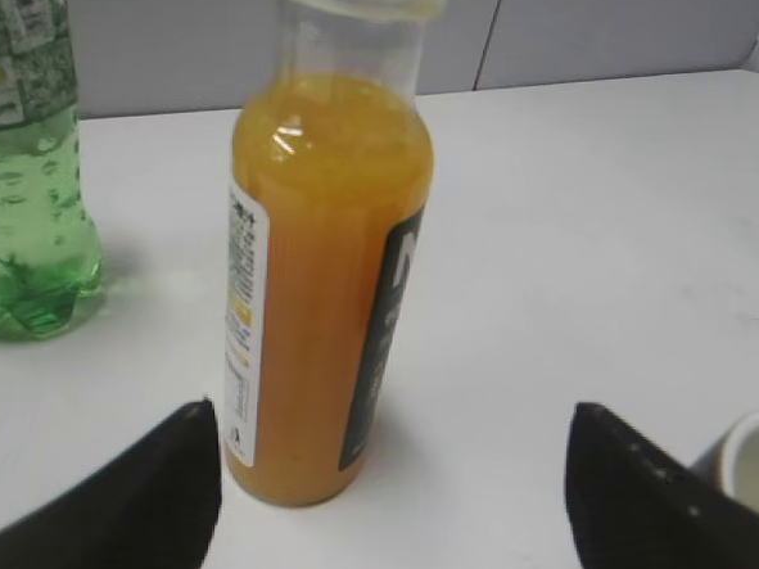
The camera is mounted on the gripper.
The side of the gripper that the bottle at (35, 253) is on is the left.
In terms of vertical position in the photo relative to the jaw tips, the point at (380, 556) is further down.
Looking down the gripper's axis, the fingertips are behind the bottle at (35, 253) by 137 millimetres.
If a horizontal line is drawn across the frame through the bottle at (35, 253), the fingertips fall below it.
